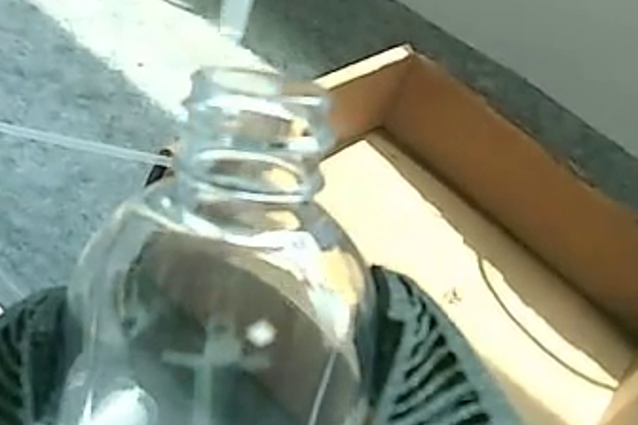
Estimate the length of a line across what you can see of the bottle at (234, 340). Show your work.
Real span ≈ 4.1 cm
Endpoints: (65, 323), (369, 354)
Span in the image = √((369 − 65)² + (354 − 323)²) = 306 px
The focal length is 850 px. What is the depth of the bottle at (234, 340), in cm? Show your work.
Distance = focal length × real span ÷ span in the image = 850 × 4.1 ÷ 306 = 11.4 cm
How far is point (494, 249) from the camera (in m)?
0.340
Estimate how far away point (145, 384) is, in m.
0.109
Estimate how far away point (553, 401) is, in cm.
29.0
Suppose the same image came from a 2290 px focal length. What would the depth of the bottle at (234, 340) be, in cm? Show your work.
Distance = focal length × real span ÷ span in the image = 2290 × 4.1 ÷ 306 = 30.7 cm
